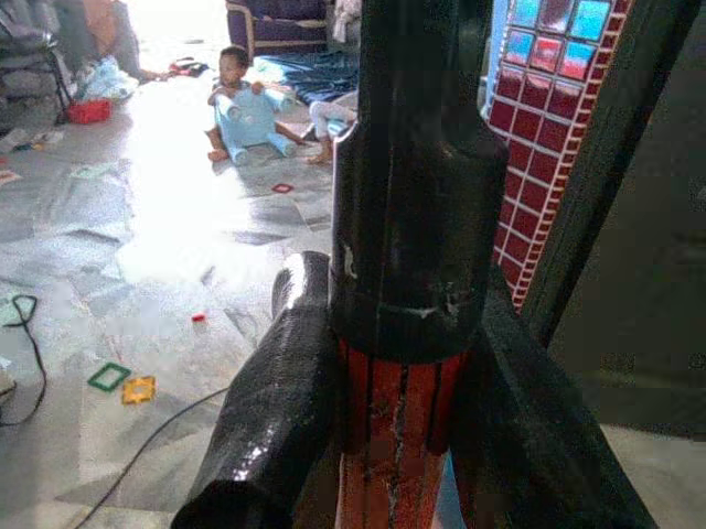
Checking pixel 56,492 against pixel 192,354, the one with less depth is pixel 56,492.
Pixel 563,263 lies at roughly 788mm from the camera.
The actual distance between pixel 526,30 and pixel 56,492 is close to 1177mm.
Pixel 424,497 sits 83mm from the camera.
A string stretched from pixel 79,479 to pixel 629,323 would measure 1137mm.
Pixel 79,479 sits 901mm from the camera.
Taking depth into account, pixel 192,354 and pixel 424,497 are 1198mm apart.
